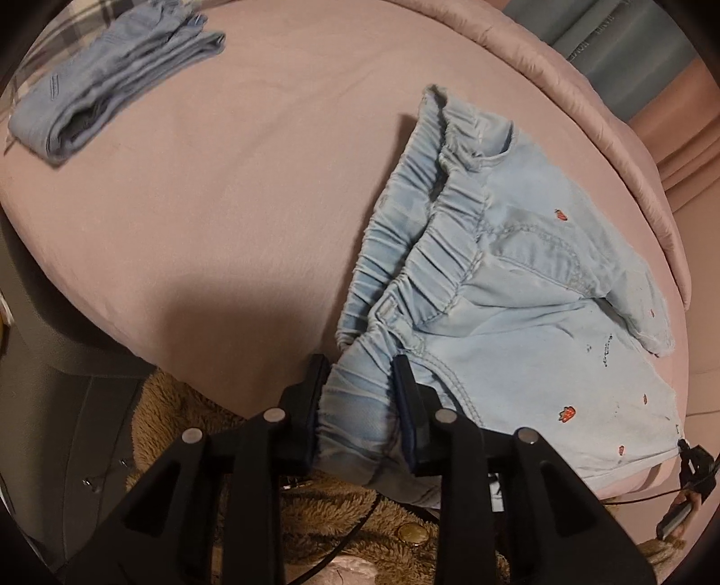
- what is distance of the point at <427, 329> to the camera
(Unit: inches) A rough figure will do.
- Estimated at 5 inches.
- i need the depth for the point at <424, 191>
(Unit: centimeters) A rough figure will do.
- Looks like 15 centimeters.
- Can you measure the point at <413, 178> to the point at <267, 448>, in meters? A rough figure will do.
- Around 0.15 meters.
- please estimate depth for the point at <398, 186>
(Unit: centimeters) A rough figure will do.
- Roughly 15 centimeters.
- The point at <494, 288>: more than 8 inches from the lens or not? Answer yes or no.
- no
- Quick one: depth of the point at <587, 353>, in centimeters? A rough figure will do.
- Estimated at 17 centimeters.
